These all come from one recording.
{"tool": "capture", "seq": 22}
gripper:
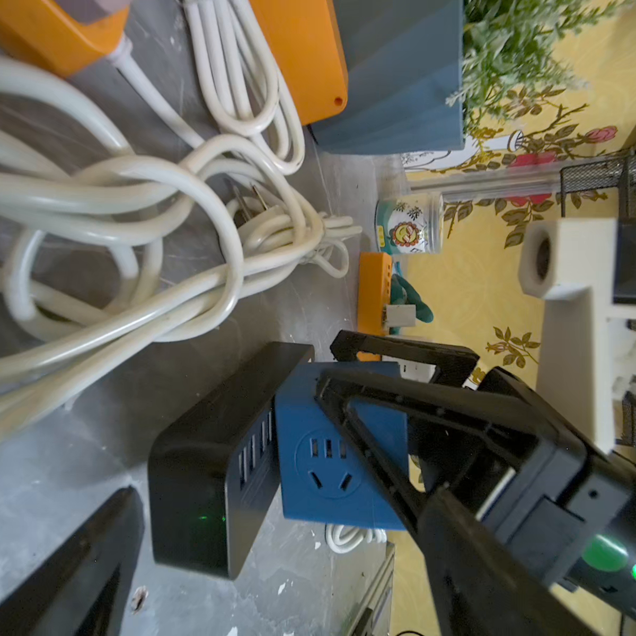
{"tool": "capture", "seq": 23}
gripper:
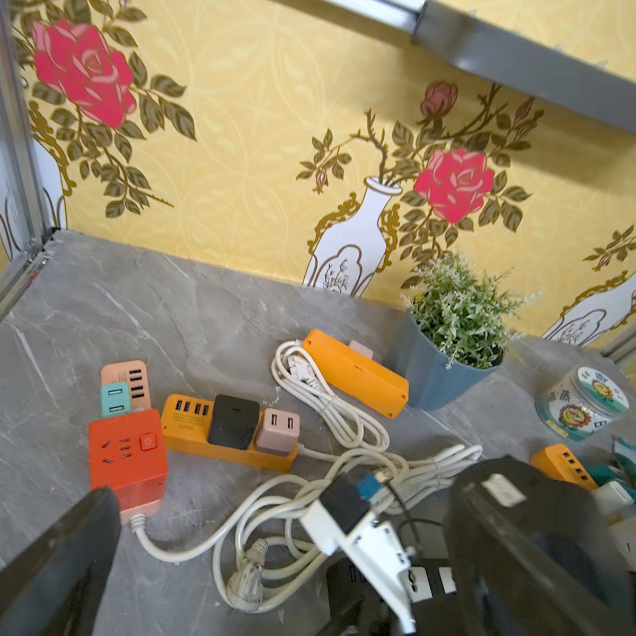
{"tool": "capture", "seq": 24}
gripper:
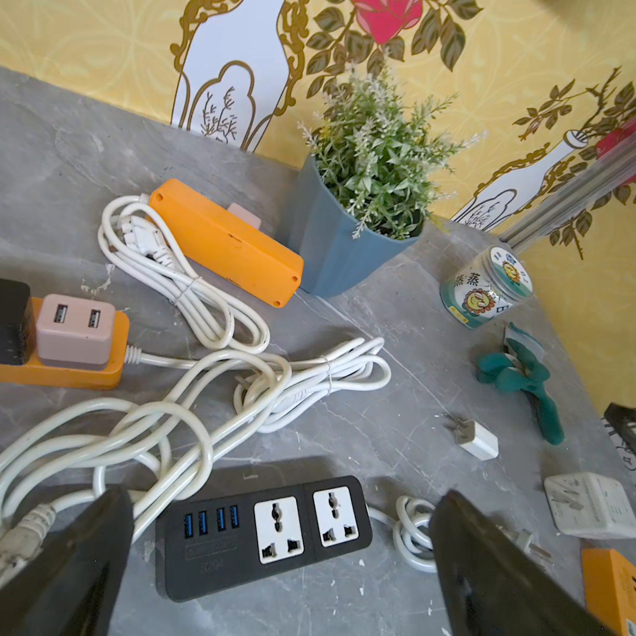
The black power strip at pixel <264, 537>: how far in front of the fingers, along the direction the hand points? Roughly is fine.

Roughly 4 inches.

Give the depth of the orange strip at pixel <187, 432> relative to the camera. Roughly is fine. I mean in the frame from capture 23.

The camera is 15 inches from the orange strip at pixel <187, 432>.

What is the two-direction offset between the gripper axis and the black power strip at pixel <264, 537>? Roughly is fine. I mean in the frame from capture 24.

Move 0 inches left and 6 inches down.

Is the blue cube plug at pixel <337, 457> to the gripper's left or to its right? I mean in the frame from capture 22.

Confirmed: right.

